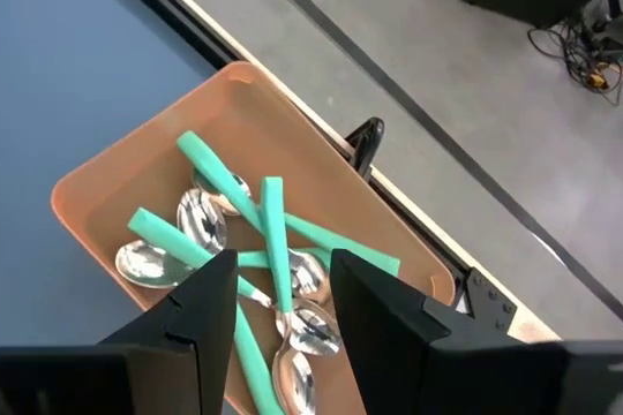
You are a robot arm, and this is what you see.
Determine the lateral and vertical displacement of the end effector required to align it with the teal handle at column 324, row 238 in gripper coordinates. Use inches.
It's 1.8 inches right and 3.2 inches down.
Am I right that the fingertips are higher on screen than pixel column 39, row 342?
Yes.
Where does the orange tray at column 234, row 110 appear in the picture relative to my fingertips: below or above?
The orange tray at column 234, row 110 appears above the fingertips in the picture.
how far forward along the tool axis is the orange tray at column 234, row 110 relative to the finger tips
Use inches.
I'd say 10.2 inches.
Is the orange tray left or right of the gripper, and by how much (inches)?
Looks like 1.2 inches left.
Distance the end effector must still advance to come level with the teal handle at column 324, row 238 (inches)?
7.7 inches forward.
